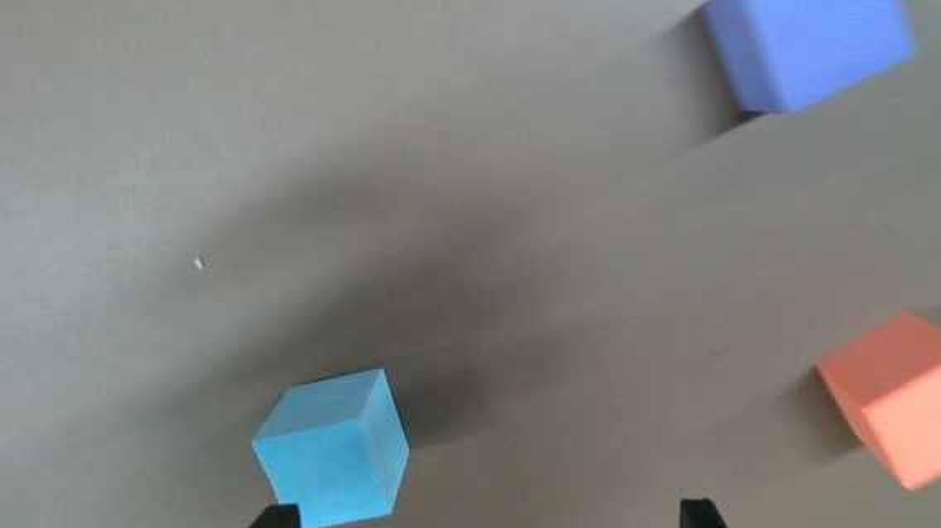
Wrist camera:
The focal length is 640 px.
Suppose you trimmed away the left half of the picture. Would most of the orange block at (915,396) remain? yes
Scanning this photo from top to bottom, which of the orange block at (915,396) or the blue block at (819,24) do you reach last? the orange block
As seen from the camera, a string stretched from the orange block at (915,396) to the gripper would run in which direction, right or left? left
